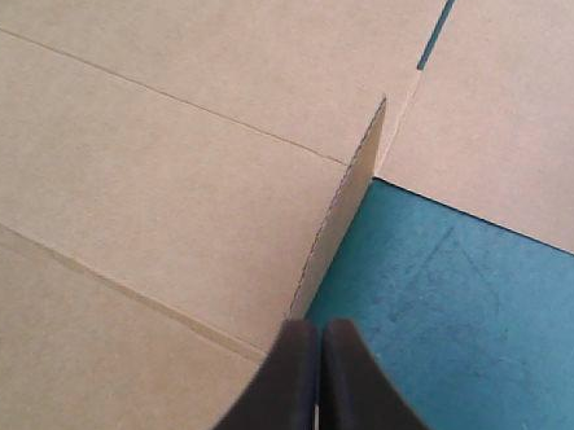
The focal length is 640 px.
In terms of distance to the camera, which is greater: the spot at 433,408 or the board at 158,162? The board at 158,162
Distance of the spot at 505,64 from the lens in m? Roughly 0.315 meters
What depth would a depth sensor at the camera report for the spot at 448,282 in m? Roughly 0.298 meters
How distant is the board at 158,162 from the spot at 334,119 in m? Roughly 0.098 meters
Does the spot at 324,316 lie beyond 0.7 meters of the camera? Return a boolean. False
